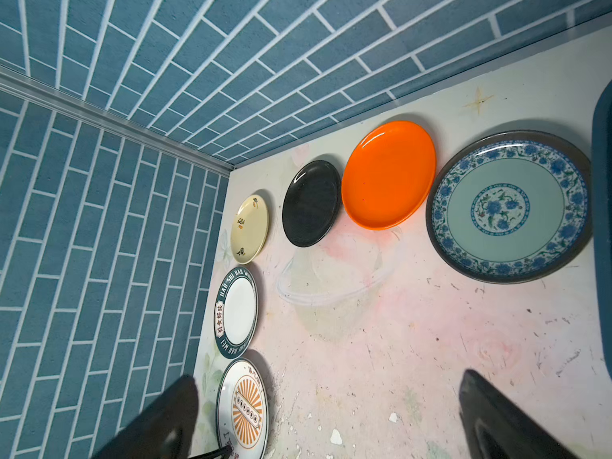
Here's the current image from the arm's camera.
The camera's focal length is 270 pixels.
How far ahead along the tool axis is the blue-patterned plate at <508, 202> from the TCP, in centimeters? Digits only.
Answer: 20.5
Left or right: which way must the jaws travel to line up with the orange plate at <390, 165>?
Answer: right
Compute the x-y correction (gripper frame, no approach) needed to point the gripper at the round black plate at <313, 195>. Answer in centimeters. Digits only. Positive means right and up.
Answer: [-1.2, -8.2]
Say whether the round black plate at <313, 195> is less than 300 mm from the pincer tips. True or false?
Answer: False
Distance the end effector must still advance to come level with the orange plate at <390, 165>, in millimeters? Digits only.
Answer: 331
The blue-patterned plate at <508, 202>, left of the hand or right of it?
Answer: right
